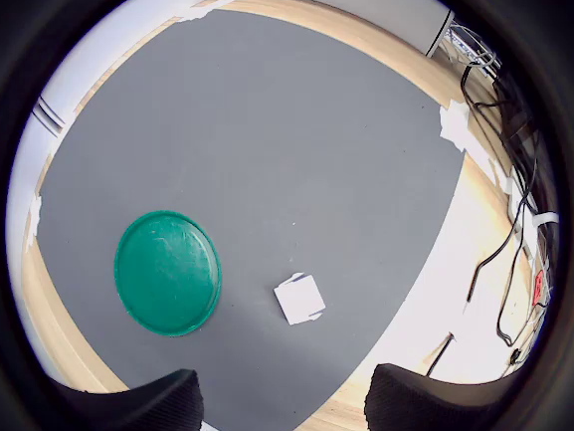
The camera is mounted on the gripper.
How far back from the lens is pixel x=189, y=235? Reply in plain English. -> It's roughly 17.4 centimeters from the lens.
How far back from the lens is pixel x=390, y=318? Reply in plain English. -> It's roughly 16.9 centimeters from the lens.
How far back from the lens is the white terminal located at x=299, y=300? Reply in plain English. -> It's roughly 16.2 centimeters from the lens.
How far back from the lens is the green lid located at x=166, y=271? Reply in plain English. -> It's roughly 17.0 centimeters from the lens.
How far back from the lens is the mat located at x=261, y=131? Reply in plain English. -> It's roughly 19.6 centimeters from the lens.
